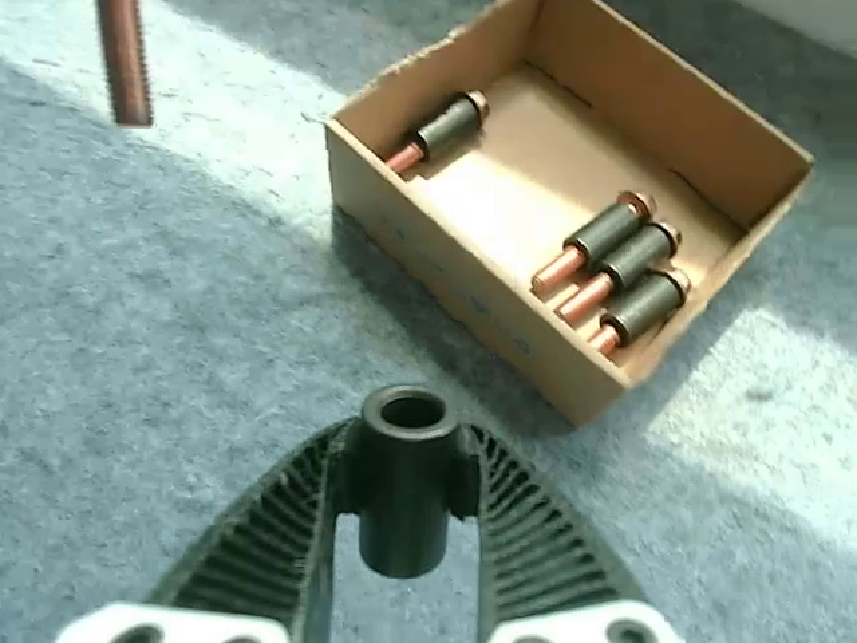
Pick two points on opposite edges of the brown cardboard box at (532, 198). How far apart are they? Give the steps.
True span ≈ 15.5 cm
Endpoints: (441, 302), (664, 49)
Span in the image = sqrt((664 - 441)^2 + (302 - 49)^2) = 337 px
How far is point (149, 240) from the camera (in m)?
0.264
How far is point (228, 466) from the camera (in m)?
0.229
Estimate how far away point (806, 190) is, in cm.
33.2
